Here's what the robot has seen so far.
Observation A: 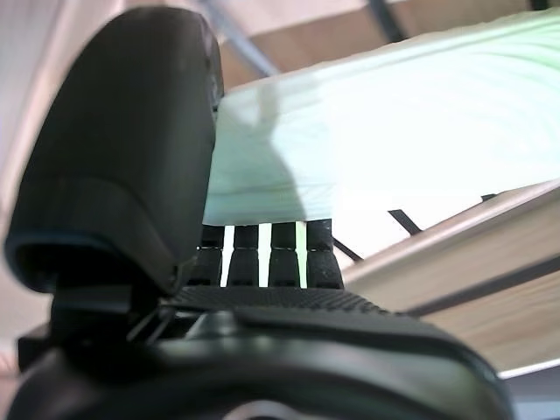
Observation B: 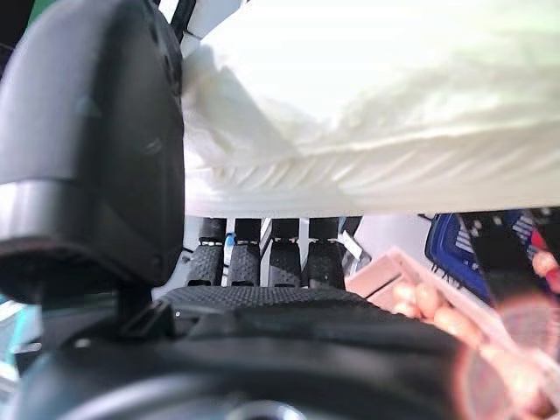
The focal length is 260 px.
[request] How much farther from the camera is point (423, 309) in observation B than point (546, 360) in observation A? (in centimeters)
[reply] 33.8 centimeters
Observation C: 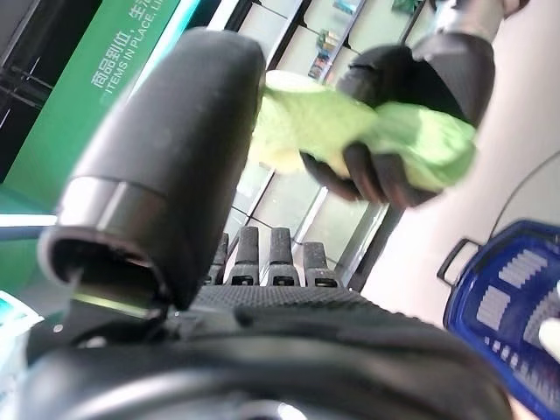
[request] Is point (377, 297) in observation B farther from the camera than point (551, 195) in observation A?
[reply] yes
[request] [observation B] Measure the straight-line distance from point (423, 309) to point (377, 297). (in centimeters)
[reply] 13.0 centimeters
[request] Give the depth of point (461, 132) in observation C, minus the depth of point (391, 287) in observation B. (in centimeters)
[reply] -48.5 centimeters
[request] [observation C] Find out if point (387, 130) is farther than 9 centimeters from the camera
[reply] yes
